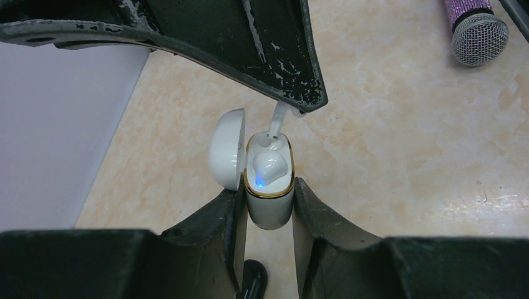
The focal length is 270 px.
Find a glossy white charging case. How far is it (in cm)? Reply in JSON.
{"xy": [269, 196], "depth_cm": 11.3}
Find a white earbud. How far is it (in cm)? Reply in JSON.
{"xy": [271, 166], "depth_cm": 11.5}
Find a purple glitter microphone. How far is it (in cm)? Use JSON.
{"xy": [480, 31], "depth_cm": 28.5}
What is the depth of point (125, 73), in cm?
69.7
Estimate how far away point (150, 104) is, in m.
0.59
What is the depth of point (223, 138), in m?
0.11
